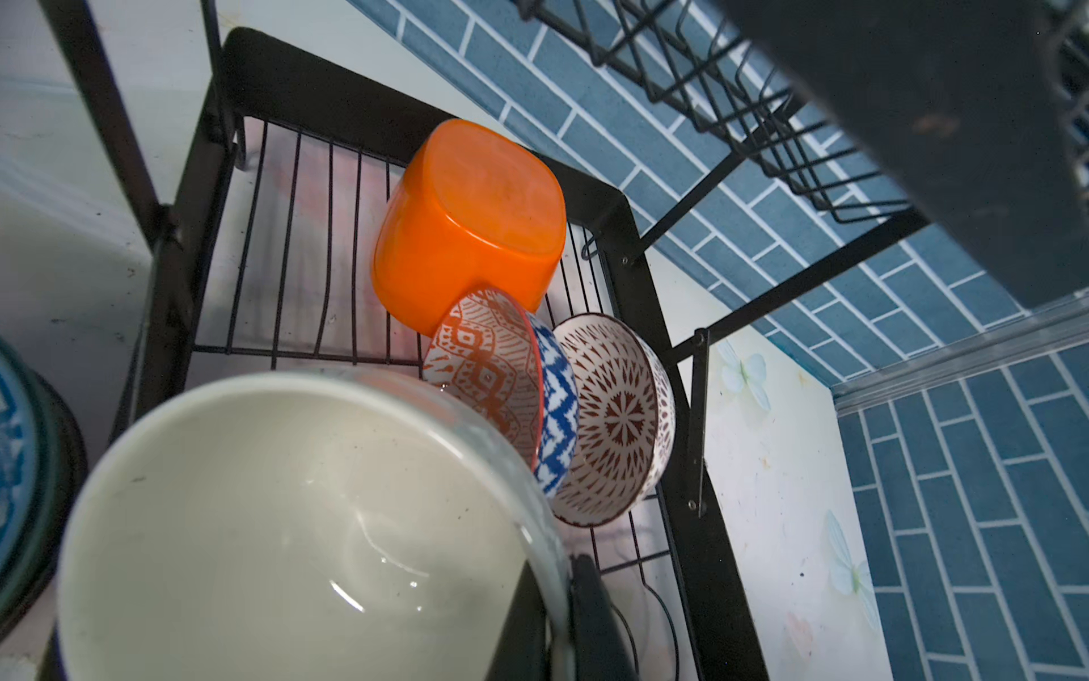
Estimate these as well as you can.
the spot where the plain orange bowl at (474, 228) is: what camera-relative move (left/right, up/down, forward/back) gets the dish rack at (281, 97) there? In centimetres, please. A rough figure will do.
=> 12 to the right, 8 down, 4 back
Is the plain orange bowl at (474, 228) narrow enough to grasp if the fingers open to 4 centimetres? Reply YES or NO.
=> NO
